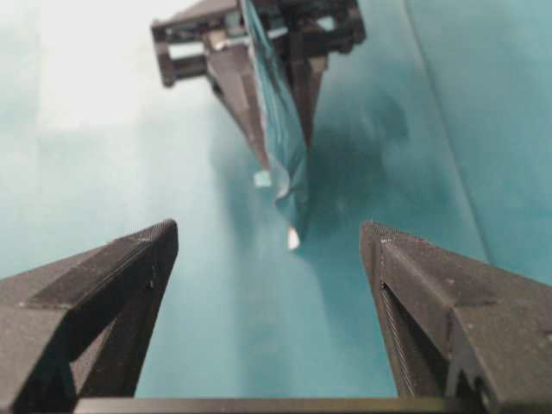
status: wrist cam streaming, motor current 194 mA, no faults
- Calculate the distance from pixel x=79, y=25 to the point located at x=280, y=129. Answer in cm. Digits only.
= 33.8
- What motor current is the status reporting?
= The status reports a motor current of 194 mA.
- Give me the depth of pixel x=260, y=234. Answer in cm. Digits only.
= 42.0
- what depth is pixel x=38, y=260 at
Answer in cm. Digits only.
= 42.7
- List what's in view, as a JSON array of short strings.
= ["two dark gripper fingers", "dark mechanical gripper at the top", "teal strip of material", "pale teal surface"]
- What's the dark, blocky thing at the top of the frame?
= It looks like another mechanical gripper, with its jaws pointing down.
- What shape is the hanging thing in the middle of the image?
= It's long and narrow, like a strip.
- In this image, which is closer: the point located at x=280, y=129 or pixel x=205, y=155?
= point located at x=280, y=129
